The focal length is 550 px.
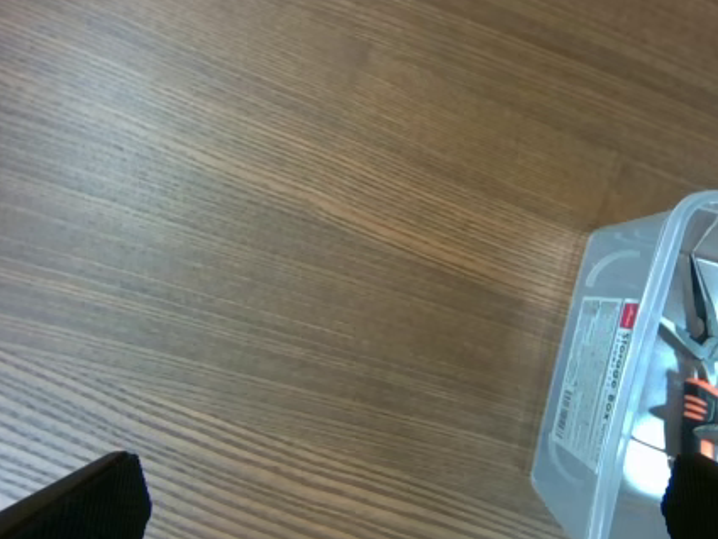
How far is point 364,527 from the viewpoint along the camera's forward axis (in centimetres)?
31.1

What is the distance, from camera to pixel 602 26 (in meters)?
0.319

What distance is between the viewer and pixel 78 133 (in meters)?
0.299

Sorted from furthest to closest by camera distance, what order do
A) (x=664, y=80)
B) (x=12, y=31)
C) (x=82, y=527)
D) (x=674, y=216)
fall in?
(x=664, y=80)
(x=12, y=31)
(x=674, y=216)
(x=82, y=527)

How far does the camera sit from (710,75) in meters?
0.324

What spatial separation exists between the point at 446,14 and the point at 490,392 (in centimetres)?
21.9

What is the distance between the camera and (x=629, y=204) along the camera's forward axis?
0.321m

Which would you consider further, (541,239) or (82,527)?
(541,239)

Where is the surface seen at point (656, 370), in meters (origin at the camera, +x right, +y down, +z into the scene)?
(0.184, 0.062, 0.322)

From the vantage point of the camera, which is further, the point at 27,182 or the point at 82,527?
the point at 27,182

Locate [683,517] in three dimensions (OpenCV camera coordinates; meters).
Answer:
(0.054, 0.041, 0.085)

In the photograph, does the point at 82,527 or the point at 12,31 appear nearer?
the point at 82,527

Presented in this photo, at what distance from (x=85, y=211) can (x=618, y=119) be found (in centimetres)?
30.5

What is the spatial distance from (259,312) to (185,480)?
10.0 cm

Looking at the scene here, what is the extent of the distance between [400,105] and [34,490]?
0.283m

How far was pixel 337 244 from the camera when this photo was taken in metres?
0.308

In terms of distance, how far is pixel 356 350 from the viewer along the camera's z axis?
0.310m

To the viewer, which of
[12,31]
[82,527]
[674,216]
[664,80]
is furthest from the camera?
[664,80]

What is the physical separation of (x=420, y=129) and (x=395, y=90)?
0.026 metres

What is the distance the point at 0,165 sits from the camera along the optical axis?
296 millimetres

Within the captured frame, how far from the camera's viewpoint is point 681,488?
0.281ft

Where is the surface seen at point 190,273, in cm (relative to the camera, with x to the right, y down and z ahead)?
(-8.9, 0.3, 30.3)

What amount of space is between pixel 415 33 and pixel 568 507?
265 mm
